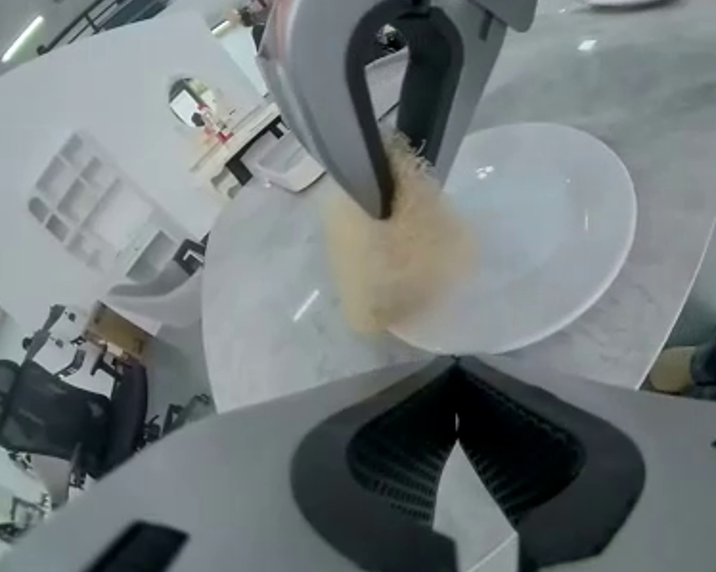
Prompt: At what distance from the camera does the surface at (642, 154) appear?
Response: The surface at (642, 154) sits about 9.5 cm away.

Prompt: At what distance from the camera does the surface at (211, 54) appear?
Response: The surface at (211, 54) sits about 255.3 cm away.

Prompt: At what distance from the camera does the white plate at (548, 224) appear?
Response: The white plate at (548, 224) sits about 11.6 cm away.

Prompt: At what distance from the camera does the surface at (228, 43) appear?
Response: The surface at (228, 43) sits about 349.4 cm away.

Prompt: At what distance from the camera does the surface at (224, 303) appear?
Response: The surface at (224, 303) sits about 31.8 cm away.

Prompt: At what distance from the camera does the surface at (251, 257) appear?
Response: The surface at (251, 257) sits about 33.4 cm away.

